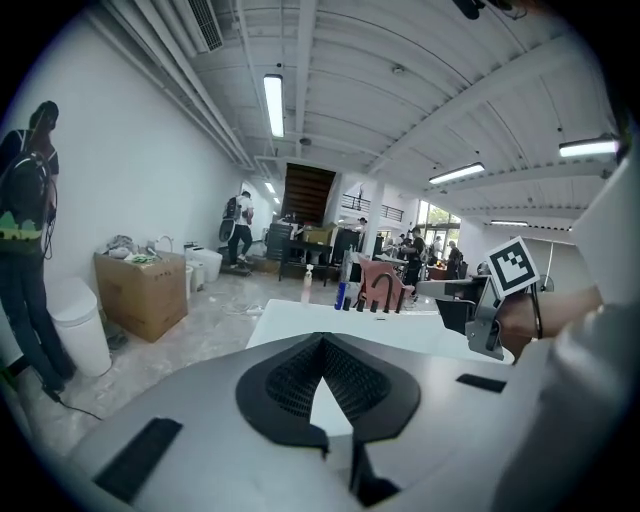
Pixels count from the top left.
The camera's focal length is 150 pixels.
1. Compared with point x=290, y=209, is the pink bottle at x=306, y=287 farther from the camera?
no
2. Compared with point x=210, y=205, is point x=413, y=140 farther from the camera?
no
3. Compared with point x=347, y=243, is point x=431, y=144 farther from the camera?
no
